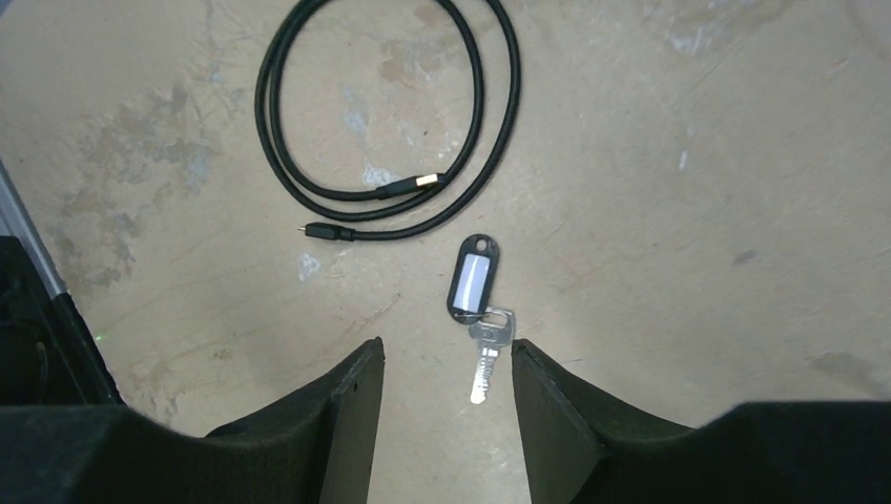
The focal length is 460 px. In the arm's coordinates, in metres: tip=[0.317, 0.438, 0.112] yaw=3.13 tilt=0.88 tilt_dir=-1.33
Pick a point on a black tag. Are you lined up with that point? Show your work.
Black tag: at (473, 279)
Where the gripper would land, going straight down: (504, 312)
Gap right in the picture ≈ -0.016 m
Gap up in the picture ≈ 0.018 m
Picture right, in the arm's axes = (cos(yaw), sin(yaw)) = (cos(3.13), sin(3.13)) = (-1.000, 0.012)
Picture up, in the arm's axes = (-sin(yaw), cos(yaw)) = (-0.012, -1.000)
Move = gap right * picture right + gap up * picture up = -0.016 * (-1.000, 0.012) + 0.018 * (-0.012, -1.000) = (0.016, -0.018) m
Target = tip + move = (0.317, 0.438) + (0.016, -0.018) = (0.333, 0.420) m
Length of the move = sqrt(0.016^2 + (-0.018)^2) = 0.024 m
Lined up (within 0.02 m)? 0.024 >= 0.02, so no
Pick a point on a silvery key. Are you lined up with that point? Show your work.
Silvery key: at (485, 359)
Where the gripper would land, going straight down: (504, 312)
Gap right in the picture ≈ -0.011 m
Gap up in the picture ≈ -0.025 m
Picture right, in the arm's axes = (cos(yaw), sin(yaw)) = (cos(3.13), sin(3.13)) = (-1.000, 0.012)
Picture up, in the arm's axes = (-sin(yaw), cos(yaw)) = (-0.012, -1.000)
Move = gap right * picture right + gap up * picture up = -0.011 * (-1.000, 0.012) + (-0.025) * (-0.012, -1.000) = (0.011, 0.025) m
Target = tip + move = (0.317, 0.438) + (0.011, 0.025) = (0.328, 0.463) m
Length of the move = sqrt(0.011^2 + 0.025^2) = 0.027 m
Lined up (within 0.02 m)? 0.027 >= 0.02, so no
